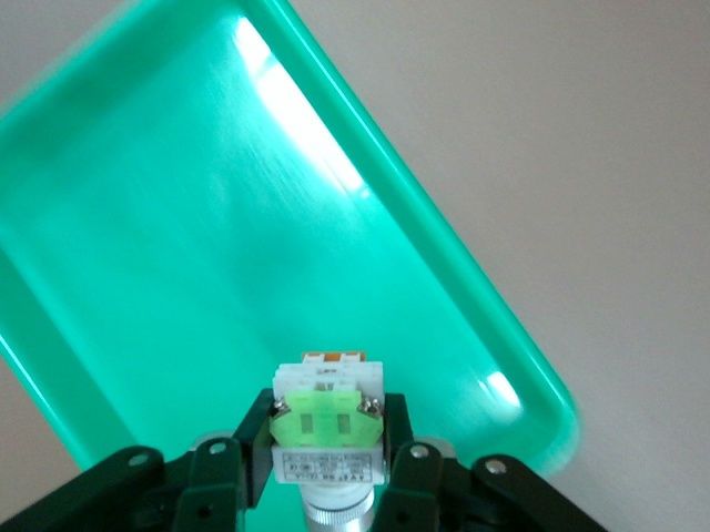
1. whats closer to the camera the held green button near (326,435) or the point at (454,365)
The held green button near (326,435)
2. Work out whether the point at (318,514) or the point at (615,249) is the more distant one.
The point at (615,249)
3. camera to the point at (414,448) distance pls
About 11.8 centimeters
4. depth of the point at (323,268)
About 25.2 centimeters
5. The held green button near (326,435) and the point at (454,365): distance?
About 13.2 centimeters
6. The point at (679,18): less than 10 centimeters from camera?
No
7. How far does the point at (31,489) lie from the point of view of this shot?
About 27.6 centimeters
8. distance the point at (323,268) and the point at (318,514)
About 13.8 centimeters
